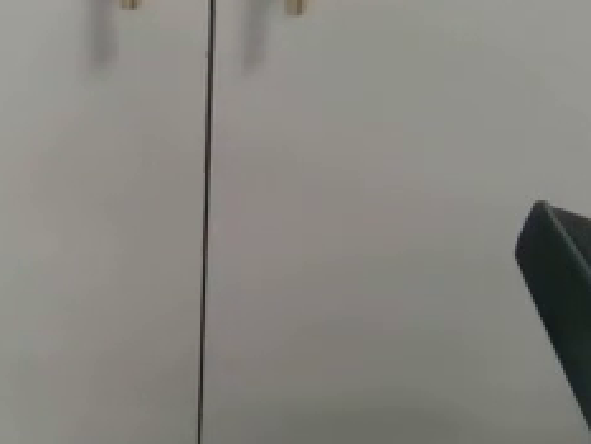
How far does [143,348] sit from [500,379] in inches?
10.17

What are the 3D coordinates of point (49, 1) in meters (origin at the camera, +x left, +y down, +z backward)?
(0.122, -0.110, -0.403)

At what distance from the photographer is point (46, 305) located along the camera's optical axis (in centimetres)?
53.4

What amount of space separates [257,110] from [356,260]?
128 mm

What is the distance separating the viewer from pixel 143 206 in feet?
1.605

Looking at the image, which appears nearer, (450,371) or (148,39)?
(148,39)

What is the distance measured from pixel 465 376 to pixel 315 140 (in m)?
0.238

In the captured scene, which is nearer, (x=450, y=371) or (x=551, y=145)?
(x=551, y=145)

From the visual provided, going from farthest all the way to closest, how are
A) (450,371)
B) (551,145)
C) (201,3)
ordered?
(450,371)
(551,145)
(201,3)

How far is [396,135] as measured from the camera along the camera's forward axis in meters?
0.476

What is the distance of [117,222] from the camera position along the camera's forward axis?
49.4 centimetres

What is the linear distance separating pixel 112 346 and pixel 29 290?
7.5 cm

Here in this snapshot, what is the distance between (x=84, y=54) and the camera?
1.389 ft

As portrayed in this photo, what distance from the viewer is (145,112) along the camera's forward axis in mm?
449

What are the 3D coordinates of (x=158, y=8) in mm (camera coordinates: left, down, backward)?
(69, -106, -412)

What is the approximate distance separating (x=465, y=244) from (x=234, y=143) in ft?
0.535

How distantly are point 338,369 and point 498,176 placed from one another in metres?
0.182

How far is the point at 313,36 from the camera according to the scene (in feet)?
1.419

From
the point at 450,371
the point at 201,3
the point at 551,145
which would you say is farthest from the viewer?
the point at 450,371

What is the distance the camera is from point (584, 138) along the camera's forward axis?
1.610 ft

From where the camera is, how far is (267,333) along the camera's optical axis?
1.862 feet

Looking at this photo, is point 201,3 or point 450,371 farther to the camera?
point 450,371

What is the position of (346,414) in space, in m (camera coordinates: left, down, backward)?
(-0.036, 0.146, -0.632)
